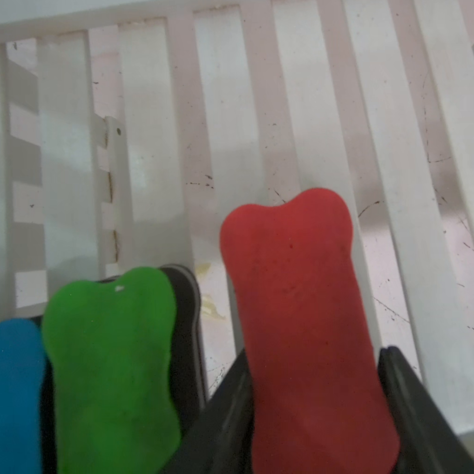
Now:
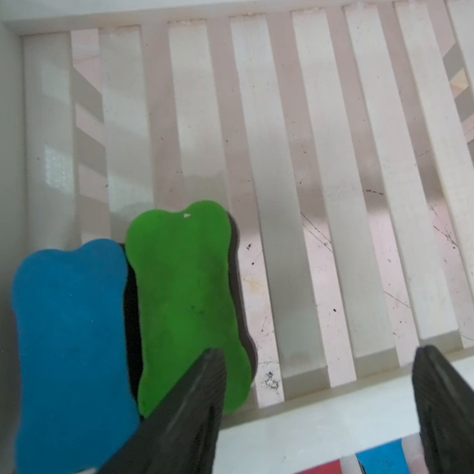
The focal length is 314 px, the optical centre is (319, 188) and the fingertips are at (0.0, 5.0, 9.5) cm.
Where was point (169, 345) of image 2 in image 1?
[92, 465]
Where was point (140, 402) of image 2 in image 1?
out of view
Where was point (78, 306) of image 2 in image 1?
out of view
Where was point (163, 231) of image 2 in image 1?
[89, 310]
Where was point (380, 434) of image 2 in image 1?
out of view
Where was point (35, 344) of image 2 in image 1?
out of view
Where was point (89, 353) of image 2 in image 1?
out of view
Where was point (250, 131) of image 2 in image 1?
[217, 161]
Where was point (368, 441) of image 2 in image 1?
out of view
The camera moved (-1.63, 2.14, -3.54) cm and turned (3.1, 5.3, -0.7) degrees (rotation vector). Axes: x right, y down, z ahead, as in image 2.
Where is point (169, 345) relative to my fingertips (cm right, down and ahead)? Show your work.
Match in image 1: (92, 465)
Lens distortion: small
Without the rotation = (92, 465) rotated by (-3.1, -5.3, 0.7) degrees = (26, 518)
Parallax in y = 518 - 345 = 173 px
Pixels from centre = 518 - 188 = 330 px
Depth = (focal length * move down - pixels from centre * move ahead) / parallax = (314 * 2.14 - 330 * (-3.54)) / 173 = (671.96 - (-1168.2)) / 173 = 1840.16 / 173 = 10.6 cm
Right of the camera ≈ -5.1 cm
Down from the camera ≈ 5.0 cm
From the fingertips = (right, down, depth) - fingertips = (-5.1, 5.0, 10.6) - (0.0, 5.0, 9.5) = (-5.1, 0.0, 1.1) cm
Between the fingers? no
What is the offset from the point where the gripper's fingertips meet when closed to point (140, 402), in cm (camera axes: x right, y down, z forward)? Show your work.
Match in image 1: out of view, so can't triangulate
Depth by eye ≈ 10.5 cm
Right of the camera ≈ -6.0 cm
Down from the camera ≈ 6.7 cm
From the fingertips = (right, down, depth) - fingertips = (-6.0, 6.7, 10.5) - (0.0, 5.0, 9.5) = (-6.0, 1.7, 1.0) cm
Between the fingers? no
